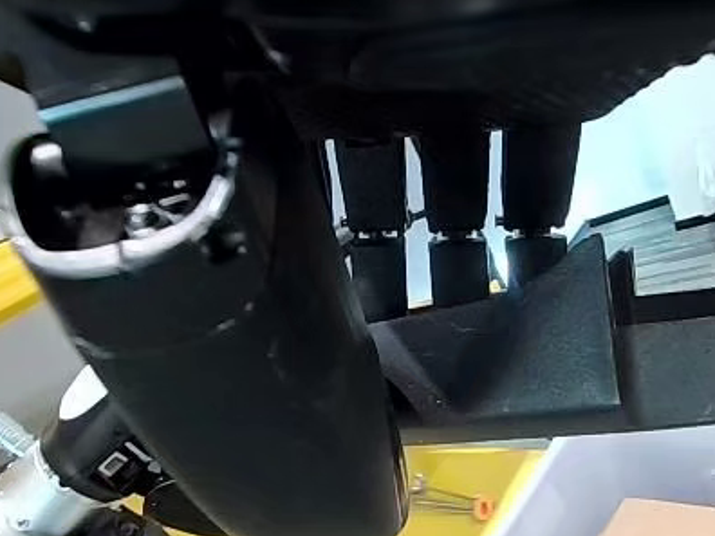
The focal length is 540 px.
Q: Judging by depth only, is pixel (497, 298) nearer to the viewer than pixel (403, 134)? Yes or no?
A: No
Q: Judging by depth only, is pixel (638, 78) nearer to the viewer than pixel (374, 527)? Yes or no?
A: Yes
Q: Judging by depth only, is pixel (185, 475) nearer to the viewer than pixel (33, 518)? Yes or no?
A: Yes
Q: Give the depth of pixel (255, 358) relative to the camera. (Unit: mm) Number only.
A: 63
